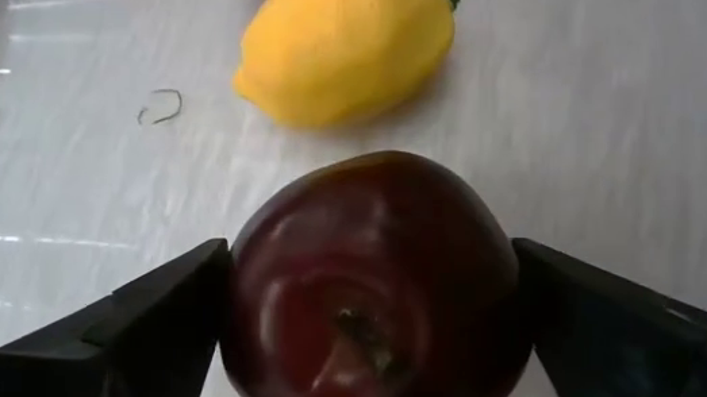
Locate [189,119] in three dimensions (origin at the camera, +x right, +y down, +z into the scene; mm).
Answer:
(-66, -32, 173)

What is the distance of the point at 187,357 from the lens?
0.08m

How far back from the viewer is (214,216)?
6.51 inches

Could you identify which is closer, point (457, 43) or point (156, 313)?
point (156, 313)

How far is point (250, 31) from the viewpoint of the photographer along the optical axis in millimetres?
129

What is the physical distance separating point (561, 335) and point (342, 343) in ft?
0.14

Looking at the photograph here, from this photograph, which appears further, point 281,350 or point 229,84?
point 229,84

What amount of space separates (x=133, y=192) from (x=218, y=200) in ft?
0.12

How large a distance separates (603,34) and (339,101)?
98mm

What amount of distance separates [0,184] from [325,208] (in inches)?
7.04

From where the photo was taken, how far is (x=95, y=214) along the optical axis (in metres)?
0.17

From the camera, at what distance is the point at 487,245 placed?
8.7 centimetres

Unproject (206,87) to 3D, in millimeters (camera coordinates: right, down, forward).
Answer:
(-60, -46, 174)

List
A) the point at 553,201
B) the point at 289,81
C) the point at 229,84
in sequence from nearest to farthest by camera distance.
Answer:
the point at 289,81
the point at 553,201
the point at 229,84

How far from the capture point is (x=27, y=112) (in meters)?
0.19

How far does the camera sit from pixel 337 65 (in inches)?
4.76

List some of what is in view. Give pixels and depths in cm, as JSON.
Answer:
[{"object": "dark red apple", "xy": [373, 290], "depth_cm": 7.7}, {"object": "yellow lemon", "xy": [345, 38], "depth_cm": 11.9}]

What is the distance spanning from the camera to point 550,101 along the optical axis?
153mm
